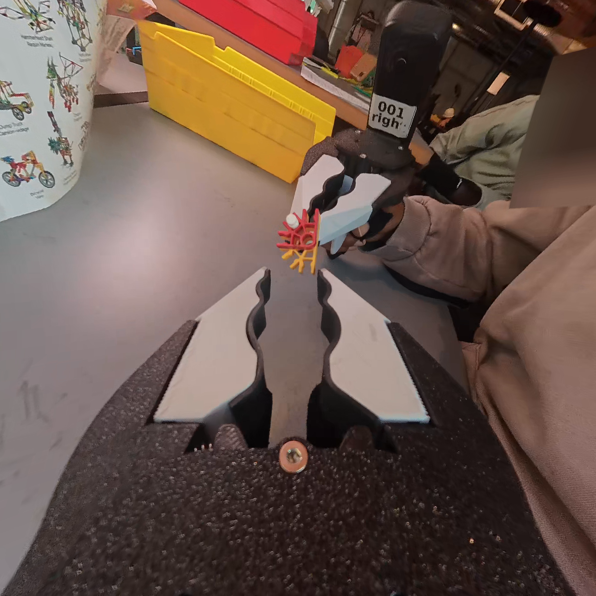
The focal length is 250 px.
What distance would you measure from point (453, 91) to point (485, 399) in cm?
665.4

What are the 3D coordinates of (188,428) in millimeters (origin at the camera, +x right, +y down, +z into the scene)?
(-27, 32, 61)

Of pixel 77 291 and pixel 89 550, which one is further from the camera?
pixel 77 291

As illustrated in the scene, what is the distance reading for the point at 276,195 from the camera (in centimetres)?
39.6

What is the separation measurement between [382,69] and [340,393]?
244mm

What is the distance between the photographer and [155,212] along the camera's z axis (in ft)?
0.865

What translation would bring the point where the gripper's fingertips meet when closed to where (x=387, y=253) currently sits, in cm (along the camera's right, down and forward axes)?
(12.2, -4.7, 18.8)

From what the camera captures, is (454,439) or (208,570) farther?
(454,439)

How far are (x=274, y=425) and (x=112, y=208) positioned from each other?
25.1 cm

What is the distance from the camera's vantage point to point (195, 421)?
0.204ft

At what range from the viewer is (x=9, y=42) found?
16.7 cm

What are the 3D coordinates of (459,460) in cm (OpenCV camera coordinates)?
(3.6, 3.6, 5.5)

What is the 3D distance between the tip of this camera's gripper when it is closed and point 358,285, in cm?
18.7

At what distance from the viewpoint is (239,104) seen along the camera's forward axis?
37.6 centimetres

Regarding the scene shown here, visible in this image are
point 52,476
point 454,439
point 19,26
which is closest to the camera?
point 454,439

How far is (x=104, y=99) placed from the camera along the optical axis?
0.380 m

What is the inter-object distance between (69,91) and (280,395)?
309 millimetres

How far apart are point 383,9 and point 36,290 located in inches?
275.23

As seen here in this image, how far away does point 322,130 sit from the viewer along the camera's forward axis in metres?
0.538

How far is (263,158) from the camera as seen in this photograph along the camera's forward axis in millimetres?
423

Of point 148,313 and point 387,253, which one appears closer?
point 148,313

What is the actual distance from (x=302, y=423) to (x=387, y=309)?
18.8 centimetres

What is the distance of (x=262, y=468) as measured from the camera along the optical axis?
0.050m

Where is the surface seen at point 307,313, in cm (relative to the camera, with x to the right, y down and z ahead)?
(0.9, 1.6, 25.4)

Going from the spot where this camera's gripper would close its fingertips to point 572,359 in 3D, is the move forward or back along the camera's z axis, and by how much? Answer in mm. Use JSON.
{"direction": "forward", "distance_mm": 45}

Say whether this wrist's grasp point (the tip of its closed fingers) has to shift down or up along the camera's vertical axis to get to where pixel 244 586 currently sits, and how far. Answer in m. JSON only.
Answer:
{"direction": "down", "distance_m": 0.057}

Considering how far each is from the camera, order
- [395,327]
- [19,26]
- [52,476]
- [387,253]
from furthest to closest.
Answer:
[387,253], [19,26], [52,476], [395,327]
